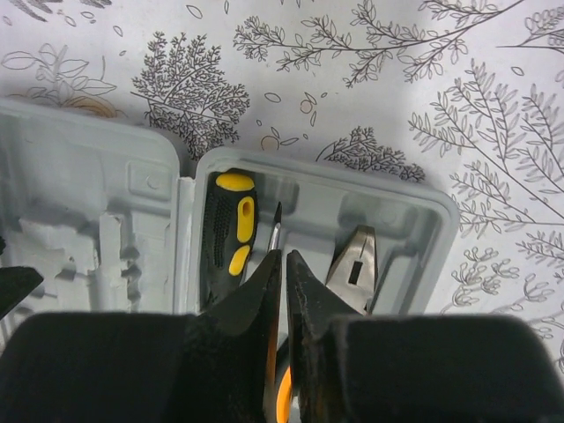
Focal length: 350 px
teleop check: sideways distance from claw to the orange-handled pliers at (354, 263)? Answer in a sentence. In the left-right direction, the orange-handled pliers at (354, 263) is displaced from the claw by 0.034 m right.
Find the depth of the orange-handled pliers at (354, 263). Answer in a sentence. In this image, the depth of the orange-handled pliers at (354, 263) is roughly 0.165 m.
